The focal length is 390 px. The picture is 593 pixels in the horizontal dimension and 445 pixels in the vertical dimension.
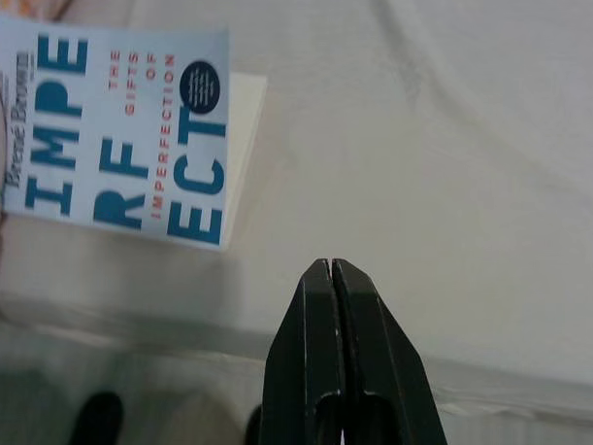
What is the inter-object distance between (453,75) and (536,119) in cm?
7.8

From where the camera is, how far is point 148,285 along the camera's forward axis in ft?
0.969

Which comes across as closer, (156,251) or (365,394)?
(365,394)

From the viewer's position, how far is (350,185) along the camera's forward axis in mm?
303

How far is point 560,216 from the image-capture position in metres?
0.302

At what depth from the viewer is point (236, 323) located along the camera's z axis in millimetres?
291

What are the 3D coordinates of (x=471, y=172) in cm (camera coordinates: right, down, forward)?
(13.8, -3.9, 30.8)

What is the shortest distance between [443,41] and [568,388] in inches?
11.73

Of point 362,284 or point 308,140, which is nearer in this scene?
point 362,284

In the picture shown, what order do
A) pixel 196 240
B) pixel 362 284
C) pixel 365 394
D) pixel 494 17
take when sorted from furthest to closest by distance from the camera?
pixel 494 17 → pixel 196 240 → pixel 362 284 → pixel 365 394

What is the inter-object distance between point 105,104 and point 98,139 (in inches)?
1.05

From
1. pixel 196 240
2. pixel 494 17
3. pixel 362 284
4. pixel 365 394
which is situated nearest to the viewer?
pixel 365 394

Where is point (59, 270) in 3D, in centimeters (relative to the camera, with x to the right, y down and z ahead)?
(-18.6, 3.8, 30.4)

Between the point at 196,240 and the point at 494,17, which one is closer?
the point at 196,240

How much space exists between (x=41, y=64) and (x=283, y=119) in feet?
0.622

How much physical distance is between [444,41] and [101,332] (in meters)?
0.390

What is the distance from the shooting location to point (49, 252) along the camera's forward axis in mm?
306

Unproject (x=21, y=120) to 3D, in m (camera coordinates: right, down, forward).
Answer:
(-0.215, -0.079, 0.303)

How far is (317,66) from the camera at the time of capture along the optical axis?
33.5 cm

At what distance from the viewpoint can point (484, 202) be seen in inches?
11.88

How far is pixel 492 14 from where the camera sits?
0.362m

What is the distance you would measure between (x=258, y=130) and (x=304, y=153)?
0.041m

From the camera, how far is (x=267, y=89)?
327mm
